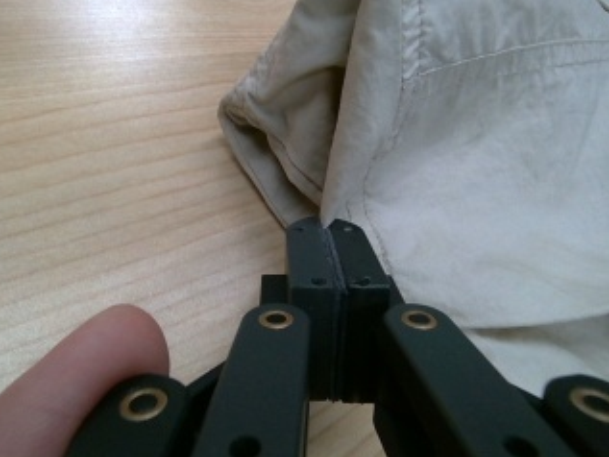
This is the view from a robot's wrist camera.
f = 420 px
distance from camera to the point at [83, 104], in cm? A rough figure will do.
12 cm
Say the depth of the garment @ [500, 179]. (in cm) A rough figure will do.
15 cm
